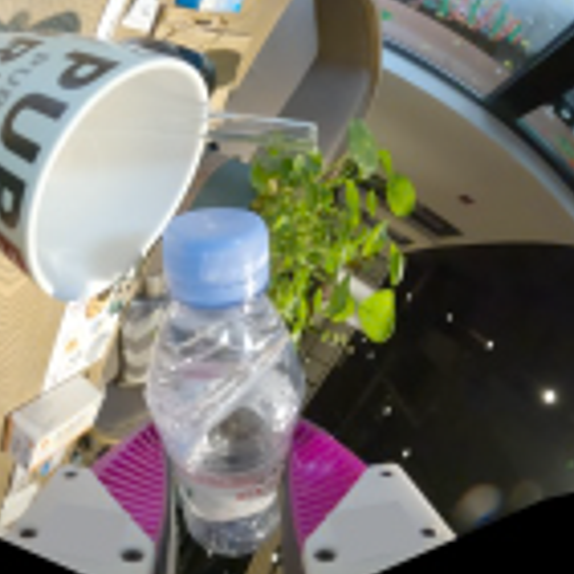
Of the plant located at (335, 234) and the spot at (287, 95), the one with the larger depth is the spot at (287, 95).
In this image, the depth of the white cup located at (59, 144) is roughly 6.3cm.
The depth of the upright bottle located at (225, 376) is 9.2cm.
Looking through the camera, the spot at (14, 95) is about 6.3cm away.
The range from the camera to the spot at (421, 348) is 398.7cm.
